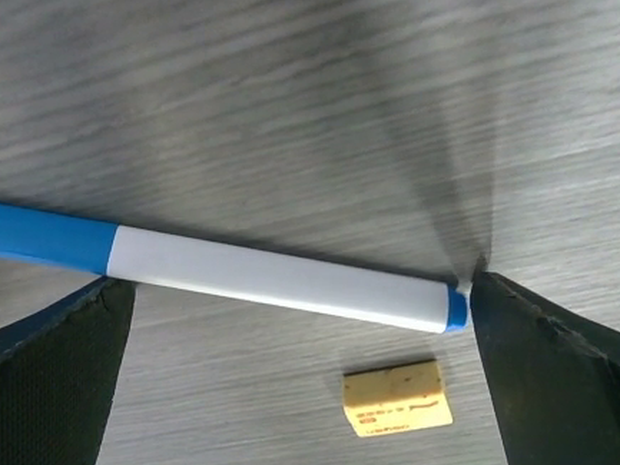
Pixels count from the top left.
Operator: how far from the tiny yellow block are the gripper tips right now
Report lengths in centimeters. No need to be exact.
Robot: 5 centimetres.
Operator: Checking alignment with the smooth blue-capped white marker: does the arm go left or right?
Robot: Left.
